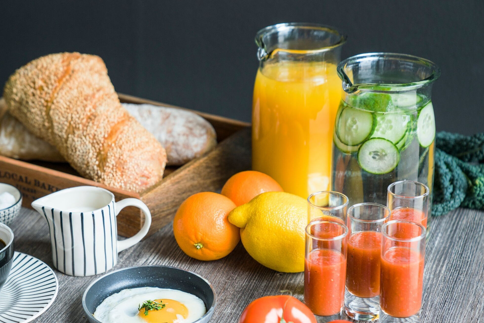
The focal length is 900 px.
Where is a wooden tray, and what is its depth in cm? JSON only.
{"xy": [64, 176], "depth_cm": 97.8}
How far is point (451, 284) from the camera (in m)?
0.865
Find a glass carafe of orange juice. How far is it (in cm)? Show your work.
Location: (295, 104)
Edges: (293, 192), (299, 23)
Apparent size = √((299 − 293)² + (192 − 23)²) = 169 px
Real size ≈ 18.1 cm
Distance = focal length × real size / apparent size = 900 × 18.1 / 169 = 96.4 cm
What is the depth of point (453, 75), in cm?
130.0
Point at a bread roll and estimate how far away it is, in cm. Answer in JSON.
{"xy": [154, 118], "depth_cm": 109.3}
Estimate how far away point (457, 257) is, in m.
0.909
